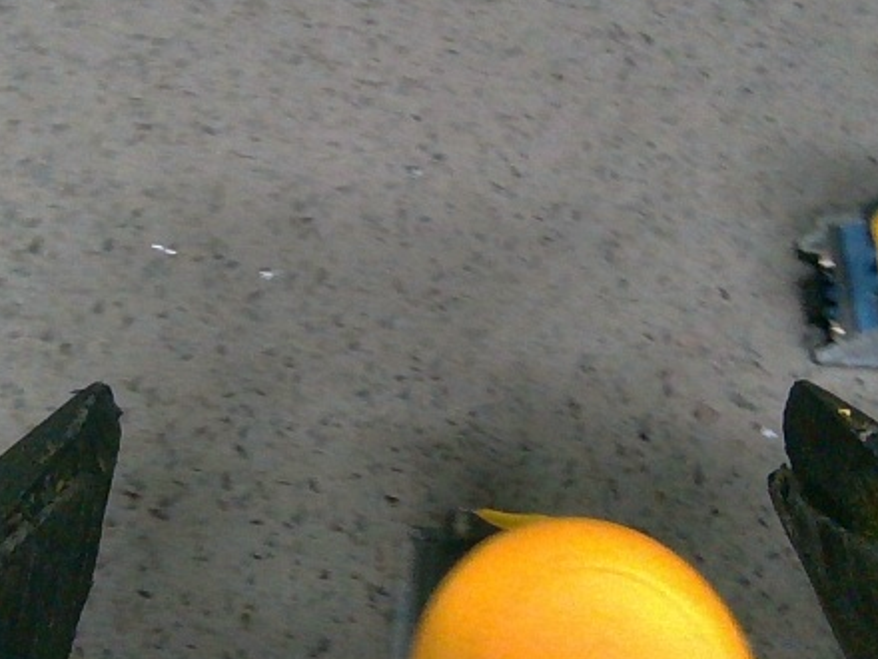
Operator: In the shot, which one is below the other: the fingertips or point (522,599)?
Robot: point (522,599)
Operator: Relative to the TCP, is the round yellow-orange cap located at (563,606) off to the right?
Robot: yes
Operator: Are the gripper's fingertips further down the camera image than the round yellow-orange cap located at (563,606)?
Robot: no
